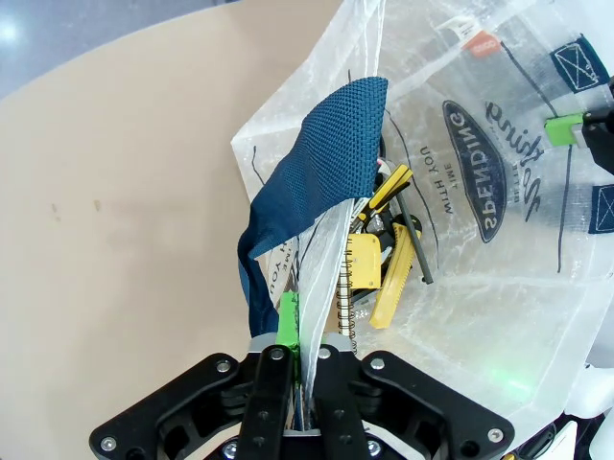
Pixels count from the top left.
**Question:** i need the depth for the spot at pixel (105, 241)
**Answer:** 356 millimeters

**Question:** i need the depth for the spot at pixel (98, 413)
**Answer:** 342 millimeters

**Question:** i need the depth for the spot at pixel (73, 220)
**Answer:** 346 millimeters

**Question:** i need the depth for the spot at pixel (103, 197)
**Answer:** 357 millimeters

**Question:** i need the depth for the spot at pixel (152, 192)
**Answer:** 373 millimeters

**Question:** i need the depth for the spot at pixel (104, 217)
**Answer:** 357 millimeters

